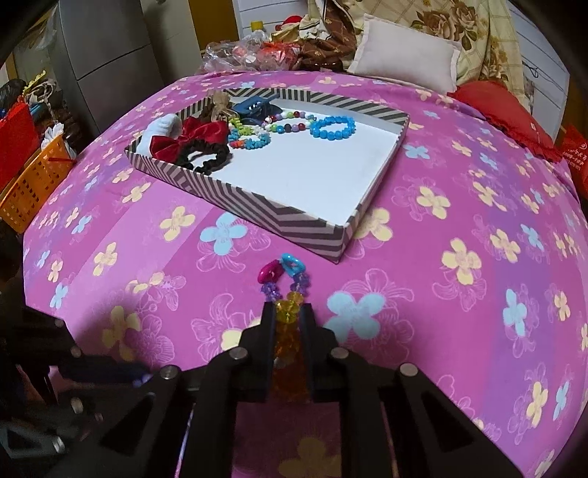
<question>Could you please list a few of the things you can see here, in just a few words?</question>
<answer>Box lid, beaded bracelets, hair ties, floral cloth, cushions, basket, gripper</answer>
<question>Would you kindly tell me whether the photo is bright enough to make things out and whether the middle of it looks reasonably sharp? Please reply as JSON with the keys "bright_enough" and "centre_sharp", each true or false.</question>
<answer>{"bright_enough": true, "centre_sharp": true}</answer>
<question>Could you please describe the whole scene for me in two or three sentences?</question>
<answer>A black gripper is holding a colourful beaded item over a purple cloth printed with flowers. Behind it is a shallow white box lid with striped edges, holding bracelets and hair ties along one side. Cushions, an orange basket and other household items can be seen around the edges.</answer>
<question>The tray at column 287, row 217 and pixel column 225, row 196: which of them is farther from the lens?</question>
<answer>pixel column 225, row 196</answer>
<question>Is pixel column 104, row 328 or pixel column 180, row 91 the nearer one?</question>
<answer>pixel column 104, row 328</answer>
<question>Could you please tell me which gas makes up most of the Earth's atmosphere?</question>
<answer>Nitrogen makes up most of the Earth's atmosphere.</answer>
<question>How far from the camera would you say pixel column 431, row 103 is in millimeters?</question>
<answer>322</answer>
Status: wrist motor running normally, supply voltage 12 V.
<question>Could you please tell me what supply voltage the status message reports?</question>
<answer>The reported supply voltage is 12 V.</answer>
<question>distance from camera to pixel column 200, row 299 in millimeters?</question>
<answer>143</answer>
